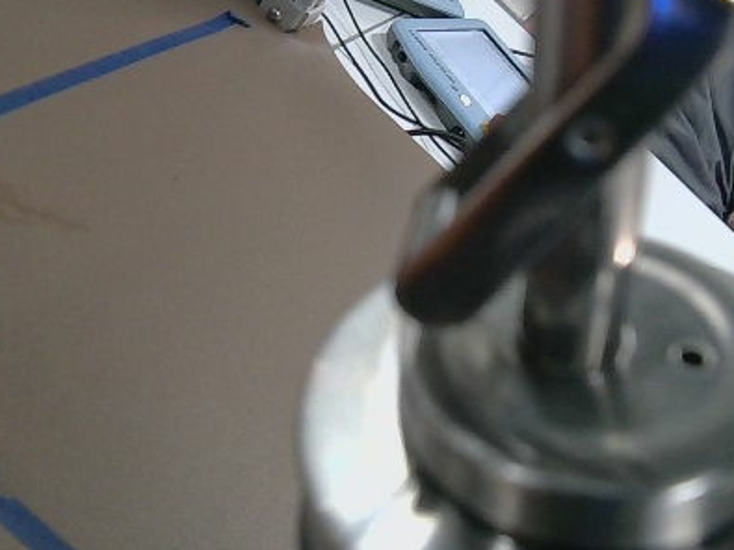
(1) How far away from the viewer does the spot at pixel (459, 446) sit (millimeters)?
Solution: approx. 119 mm
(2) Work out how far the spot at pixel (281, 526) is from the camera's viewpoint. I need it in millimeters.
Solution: approx. 368 mm
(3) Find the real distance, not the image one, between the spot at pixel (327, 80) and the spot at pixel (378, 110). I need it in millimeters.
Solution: approx. 43 mm
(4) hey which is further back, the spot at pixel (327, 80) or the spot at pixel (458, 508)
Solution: the spot at pixel (327, 80)
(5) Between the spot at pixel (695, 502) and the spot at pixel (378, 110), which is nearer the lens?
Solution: the spot at pixel (695, 502)
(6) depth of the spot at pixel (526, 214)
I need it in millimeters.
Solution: approx. 112 mm
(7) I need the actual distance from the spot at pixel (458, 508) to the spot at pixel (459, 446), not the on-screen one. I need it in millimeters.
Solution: approx. 9 mm
